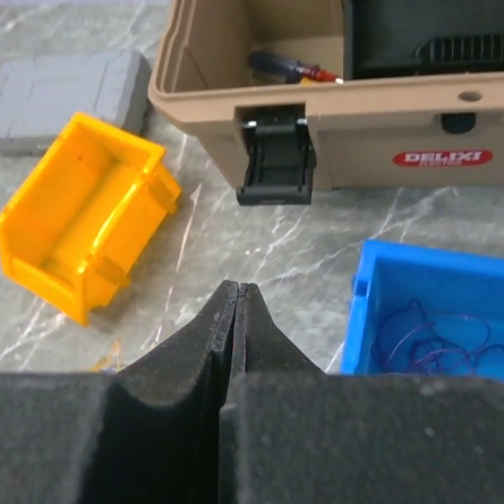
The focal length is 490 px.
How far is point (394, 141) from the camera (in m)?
0.387
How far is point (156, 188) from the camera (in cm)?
47.5
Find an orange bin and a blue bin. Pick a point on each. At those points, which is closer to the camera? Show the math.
Orange bin: at (79, 220), depth: about 54.4 cm
Blue bin: at (440, 297), depth: about 38.5 cm
Comparison: 38.5 < 54.4
Answer: blue bin
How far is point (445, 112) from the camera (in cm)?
31.2
